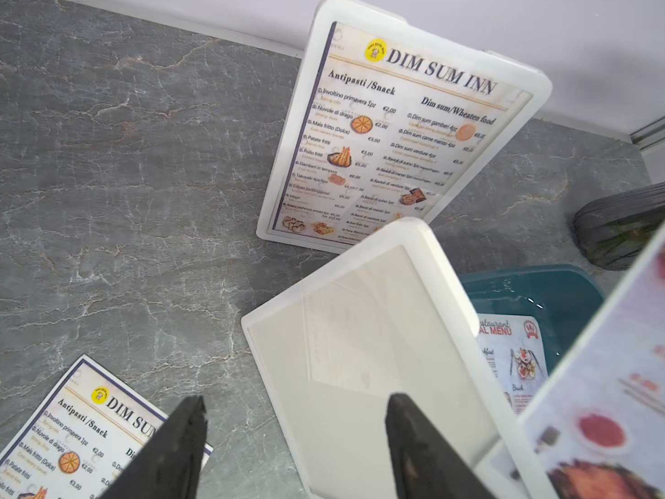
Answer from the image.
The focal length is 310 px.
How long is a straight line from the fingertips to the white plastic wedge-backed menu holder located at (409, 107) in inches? 8
